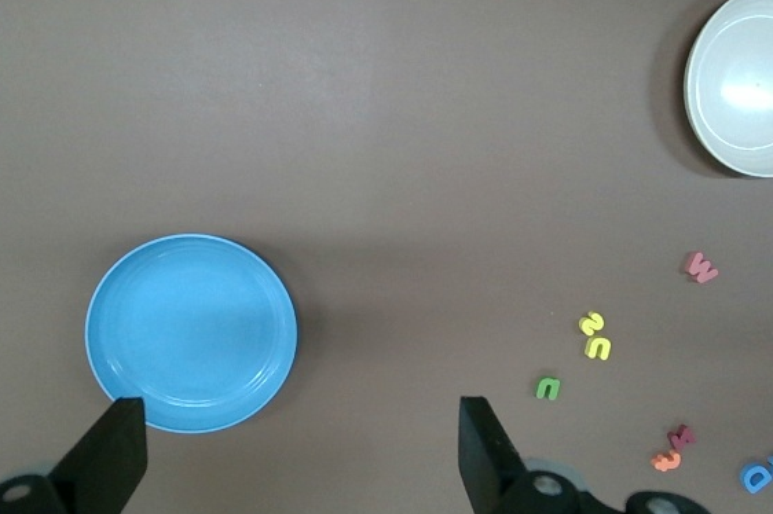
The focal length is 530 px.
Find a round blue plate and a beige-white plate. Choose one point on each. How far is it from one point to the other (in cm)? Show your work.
Round blue plate: pixel (190, 331), depth ≈ 52.9 cm
Beige-white plate: pixel (735, 80), depth ≈ 55.3 cm
Offset across the image ≈ 61.8 cm
Depth offset = 55.3 − 52.9 = 2.4 cm
Straight-line distance = √(offset across the image² + depth offset²) = √(61.8² + 2.4²) = 61.8 cm
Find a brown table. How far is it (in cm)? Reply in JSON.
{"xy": [333, 77], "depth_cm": 51.7}
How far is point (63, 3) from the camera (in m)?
0.48
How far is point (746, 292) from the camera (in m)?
0.59
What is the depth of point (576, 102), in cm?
54.4
